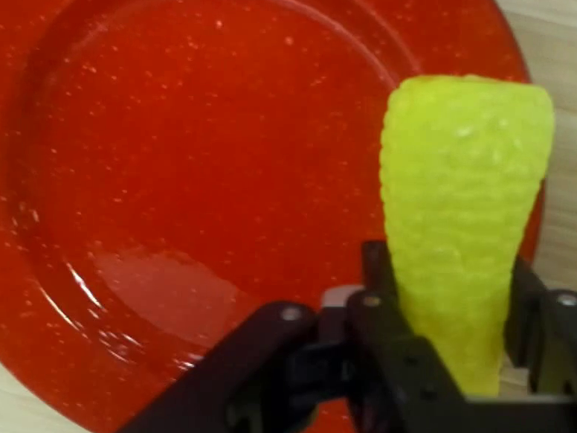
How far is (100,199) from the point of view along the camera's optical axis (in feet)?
0.815

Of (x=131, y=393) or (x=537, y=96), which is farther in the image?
(x=131, y=393)

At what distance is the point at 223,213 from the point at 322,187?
0.148 feet

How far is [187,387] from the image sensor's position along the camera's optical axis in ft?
0.322

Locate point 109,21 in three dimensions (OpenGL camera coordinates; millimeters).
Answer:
(-70, 77, -222)

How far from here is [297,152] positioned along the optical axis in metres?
0.223

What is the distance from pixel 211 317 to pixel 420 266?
13.8cm

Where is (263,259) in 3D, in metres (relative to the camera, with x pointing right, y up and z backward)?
(-0.010, -0.019, -0.241)

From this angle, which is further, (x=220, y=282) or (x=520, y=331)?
(x=220, y=282)

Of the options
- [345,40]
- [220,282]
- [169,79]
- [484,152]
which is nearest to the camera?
[484,152]

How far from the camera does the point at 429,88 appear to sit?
0.130m

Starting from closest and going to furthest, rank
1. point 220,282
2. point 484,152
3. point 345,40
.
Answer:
point 484,152
point 345,40
point 220,282

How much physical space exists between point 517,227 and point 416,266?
2.8 cm

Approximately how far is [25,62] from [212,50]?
75 millimetres

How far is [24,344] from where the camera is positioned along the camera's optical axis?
0.262 meters

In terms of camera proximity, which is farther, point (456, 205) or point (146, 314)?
point (146, 314)

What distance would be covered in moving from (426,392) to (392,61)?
14.3 cm

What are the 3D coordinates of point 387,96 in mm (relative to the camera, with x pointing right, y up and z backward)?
(38, 47, -208)

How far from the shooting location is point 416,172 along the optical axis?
0.434 ft

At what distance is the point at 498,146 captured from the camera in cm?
12.4

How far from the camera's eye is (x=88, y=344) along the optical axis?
261mm

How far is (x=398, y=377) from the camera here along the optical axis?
91mm

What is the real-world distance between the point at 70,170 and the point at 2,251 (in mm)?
47
